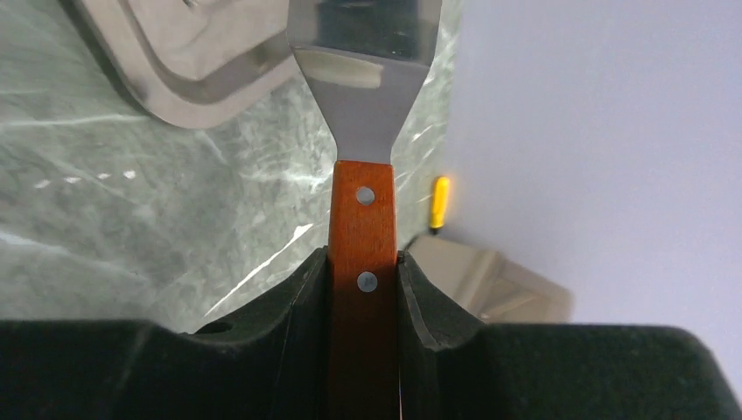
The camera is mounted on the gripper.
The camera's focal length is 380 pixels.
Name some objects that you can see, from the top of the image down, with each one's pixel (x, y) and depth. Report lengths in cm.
gray plastic tray: [192, 64], 16.1 cm
yellow marker: [441, 188], 53.2 cm
beige box: [493, 288], 44.6 cm

